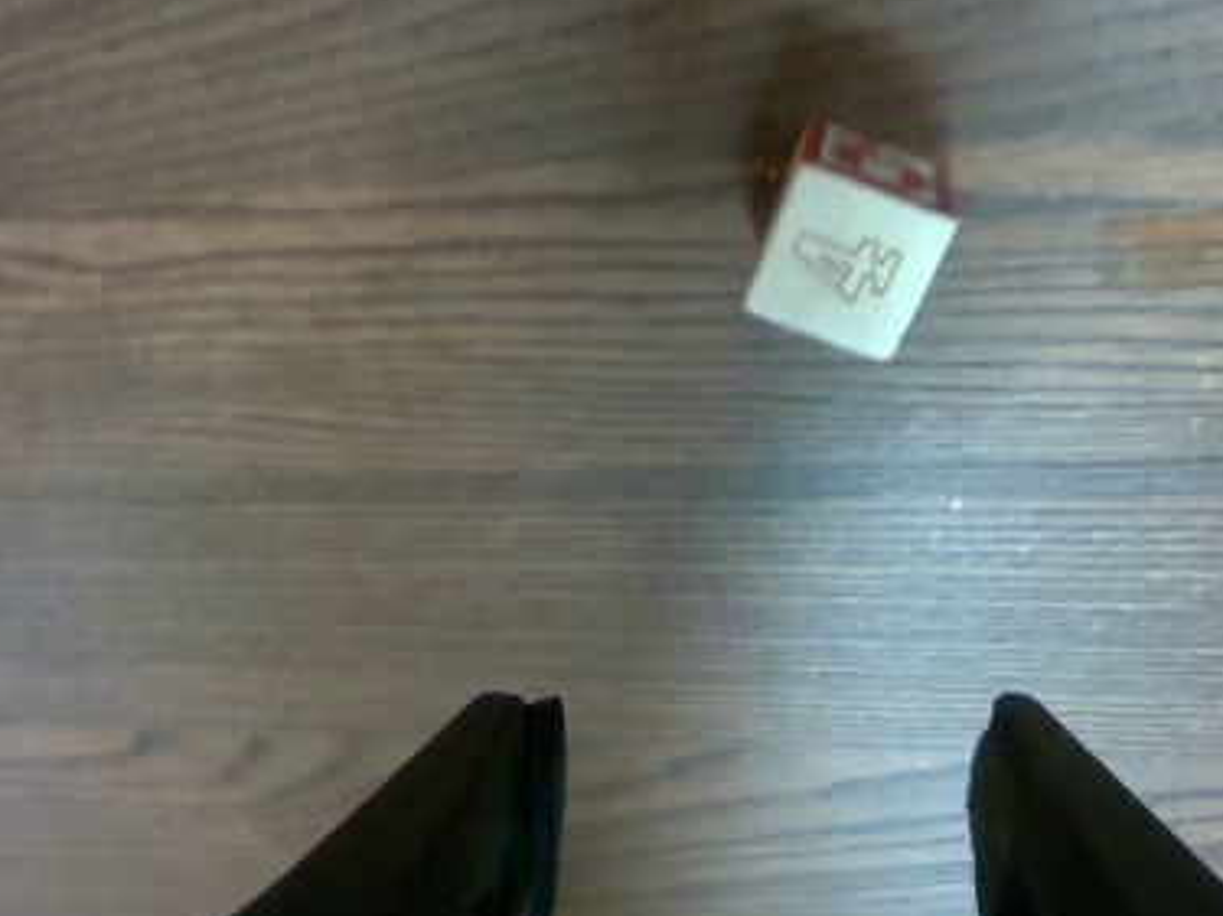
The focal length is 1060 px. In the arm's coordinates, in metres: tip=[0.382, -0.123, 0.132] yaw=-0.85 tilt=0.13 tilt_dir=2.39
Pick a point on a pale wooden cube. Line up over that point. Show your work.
Pale wooden cube: pixel (869, 216)
Going straight down, the gripper lands at: (802, 304)
Offset right in the image ≈ 0.011 m
Offset up in the image ≈ 0.017 m
Image right, in the arm's axes = (cos(yaw), sin(yaw)) = (cos(-0.85), sin(-0.85)) = (0.660, -0.751)
Image up, in the arm's axes = (-sin(yaw), cos(yaw)) = (0.751, 0.660)
Move = offset right * image right + offset up * image up = 0.011 * (0.660, -0.751) + 0.017 * (0.751, 0.660) = (0.020, 0.003) m
Target = tip + move = (0.382, -0.123) + (0.020, 0.003) = (0.402, -0.120) m
Distance to move = sqrt(0.020^2 + 0.003^2) = 0.02022 m
Lined up to begin with (within 0.02 m)? 0.02022 >= 0.02, so no
